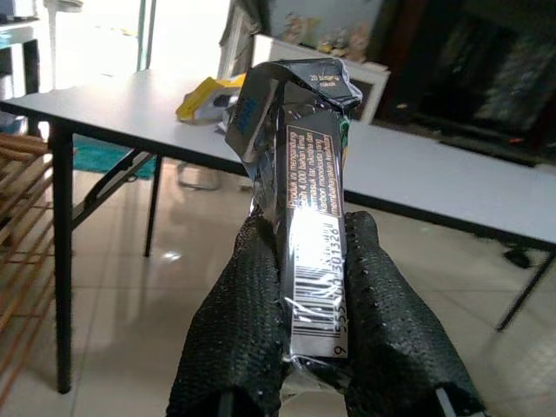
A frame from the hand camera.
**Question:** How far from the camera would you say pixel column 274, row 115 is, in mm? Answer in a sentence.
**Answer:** Looking through the camera, pixel column 274, row 115 is about 97 millimeters away.

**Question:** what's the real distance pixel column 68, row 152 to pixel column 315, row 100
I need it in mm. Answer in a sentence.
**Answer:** A string stretched from pixel column 68, row 152 to pixel column 315, row 100 would measure 611 millimeters.

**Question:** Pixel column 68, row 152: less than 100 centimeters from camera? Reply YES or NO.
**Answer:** YES

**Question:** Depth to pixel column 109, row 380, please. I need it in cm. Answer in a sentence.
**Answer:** In this image, the depth of pixel column 109, row 380 is roughly 88.7 centimeters.

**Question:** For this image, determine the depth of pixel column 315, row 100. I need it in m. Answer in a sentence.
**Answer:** From where the picture was taken, pixel column 315, row 100 is about 0.096 meters away.

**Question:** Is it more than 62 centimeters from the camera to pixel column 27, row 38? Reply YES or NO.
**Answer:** YES

